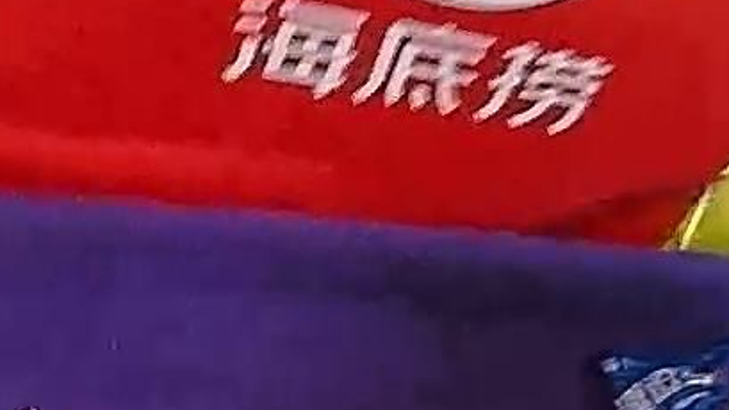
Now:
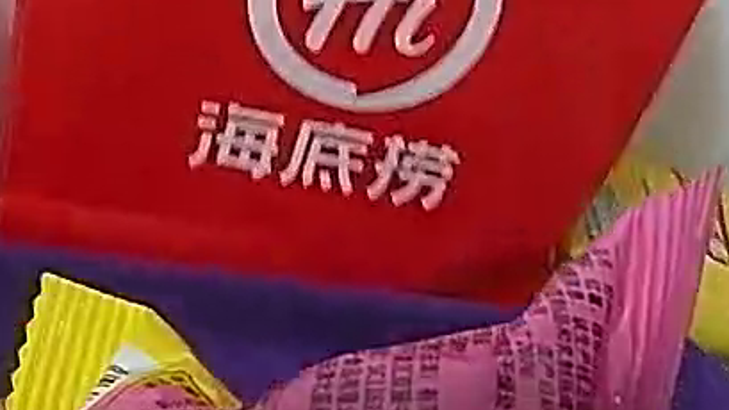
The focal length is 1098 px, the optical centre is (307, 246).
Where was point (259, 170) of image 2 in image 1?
[325, 85]
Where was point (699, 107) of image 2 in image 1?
out of view
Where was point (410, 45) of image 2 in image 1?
out of view
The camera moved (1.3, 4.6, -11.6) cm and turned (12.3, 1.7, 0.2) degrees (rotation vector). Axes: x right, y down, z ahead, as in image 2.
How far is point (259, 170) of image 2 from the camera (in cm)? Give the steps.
In image 1: (325, 85)
Lens distortion: small
Without the rotation = (325, 85) rotated by (-12.3, -1.7, -0.2) degrees = (292, 322)
Disparity in y = 322 - 170 = 152 px
Pixels from centre = 322 - 246 = 76 px
Depth = (focal length * move down - pixels from centre * move ahead) / disparity = (1098 * 4.6 - 76 * (-11.6)) / 152 = (5050.8 - (-881.6)) / 152 = 5932.4 / 152 = 39.0 cm
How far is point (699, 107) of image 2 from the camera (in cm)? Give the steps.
In image 1: out of view, so can't triangulate
Depth: about 56.8 cm
